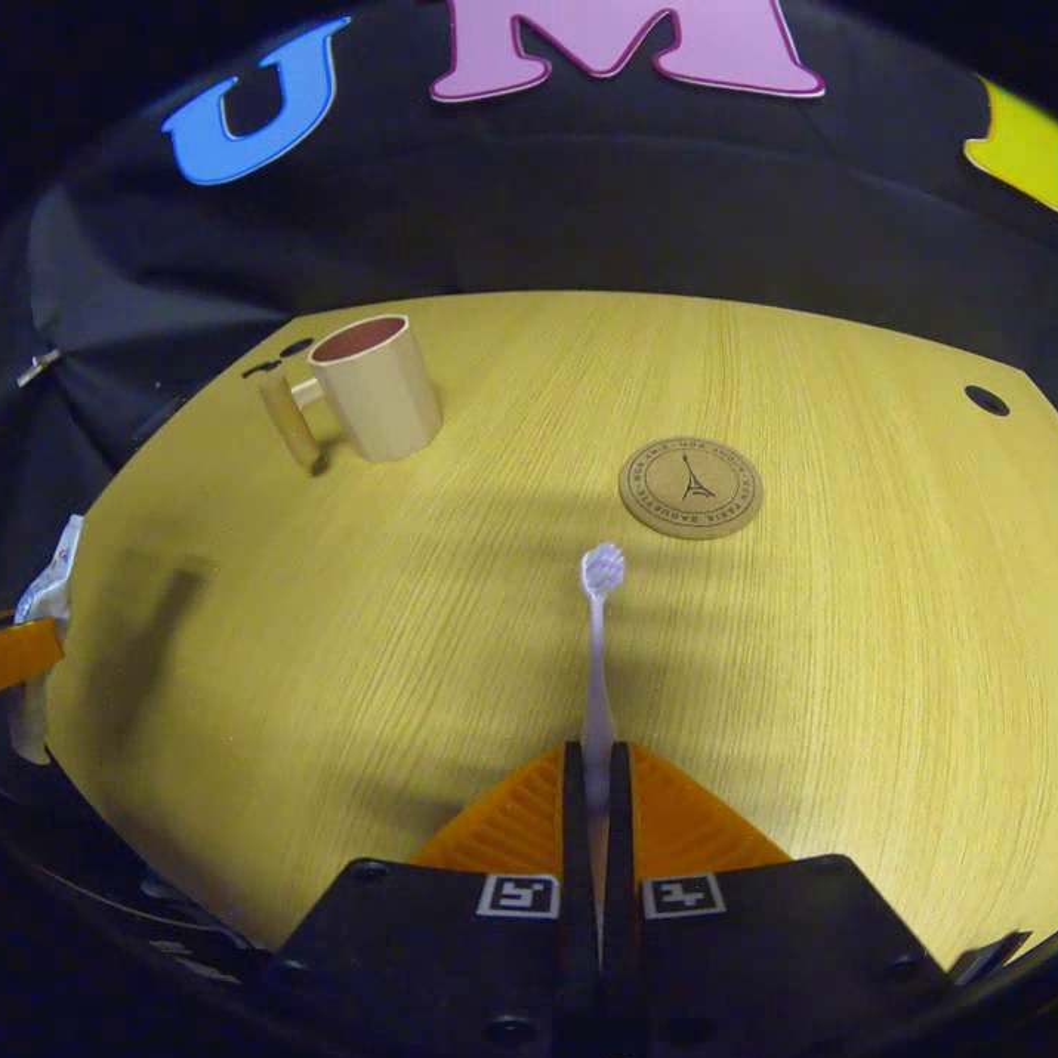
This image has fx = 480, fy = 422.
gripper opening for the coaster at column 690, row 478 - 9.4 cm.
the beige cup at column 369, row 379 depth value - 28.1 cm.
